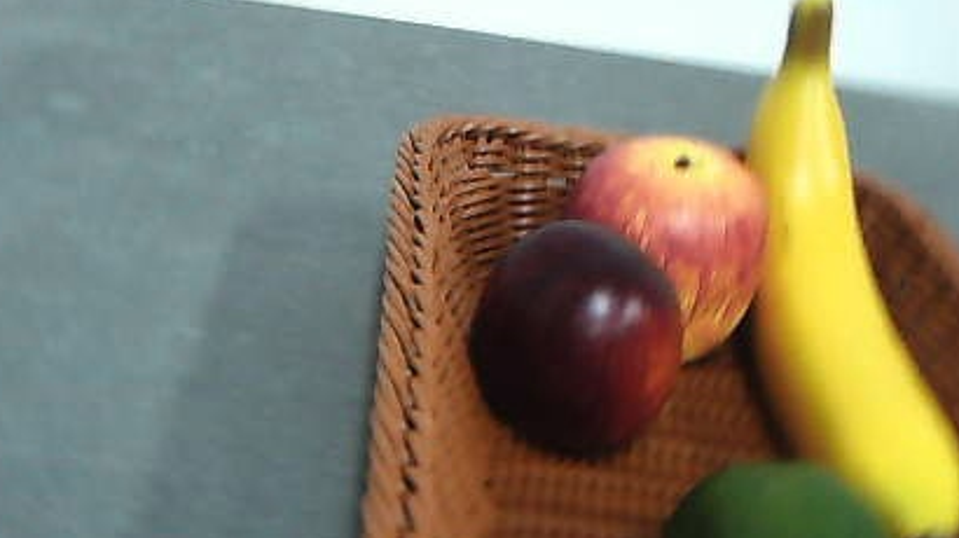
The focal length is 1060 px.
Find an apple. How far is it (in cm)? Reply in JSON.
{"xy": [677, 230], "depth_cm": 33.8}
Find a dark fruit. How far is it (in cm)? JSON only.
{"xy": [576, 335], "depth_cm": 29.9}
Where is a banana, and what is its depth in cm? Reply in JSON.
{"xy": [845, 305], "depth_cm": 33.9}
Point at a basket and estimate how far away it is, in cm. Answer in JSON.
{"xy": [403, 375], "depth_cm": 26.1}
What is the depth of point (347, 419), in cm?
34.1
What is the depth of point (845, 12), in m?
0.71
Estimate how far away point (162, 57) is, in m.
0.60
